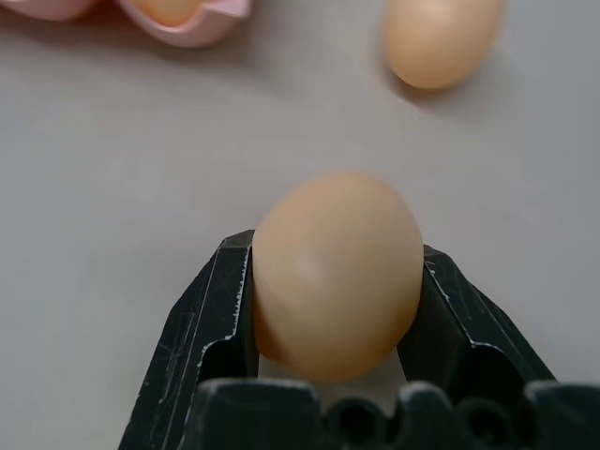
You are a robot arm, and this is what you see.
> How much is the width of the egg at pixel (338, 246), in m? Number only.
0.033
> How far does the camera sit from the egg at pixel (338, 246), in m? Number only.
0.068
